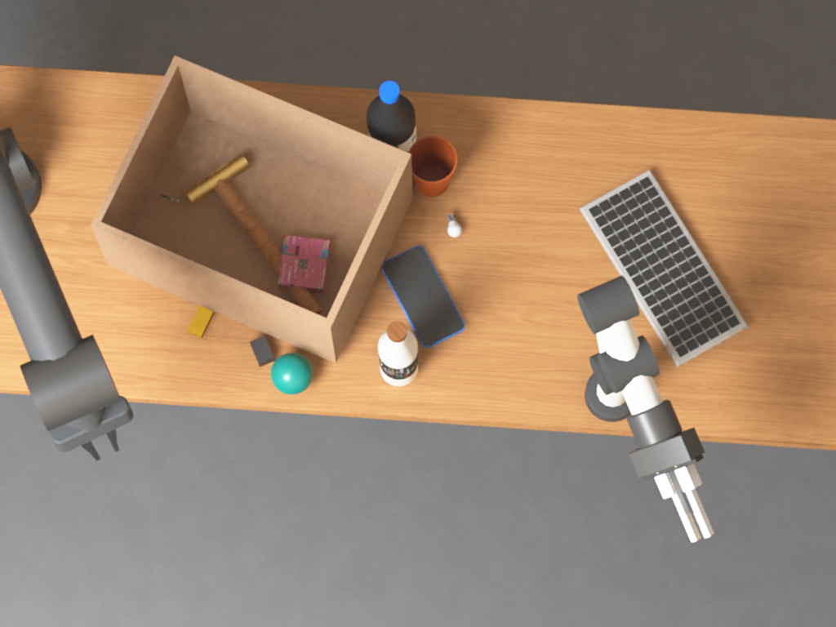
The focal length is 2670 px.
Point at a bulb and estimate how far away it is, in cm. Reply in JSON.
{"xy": [453, 226], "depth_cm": 426.0}
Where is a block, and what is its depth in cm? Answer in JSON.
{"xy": [262, 351], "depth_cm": 420.7}
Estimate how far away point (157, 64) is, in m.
5.164
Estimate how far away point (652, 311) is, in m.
4.226
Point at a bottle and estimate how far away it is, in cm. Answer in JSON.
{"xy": [398, 354], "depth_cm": 406.0}
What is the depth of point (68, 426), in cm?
382.4
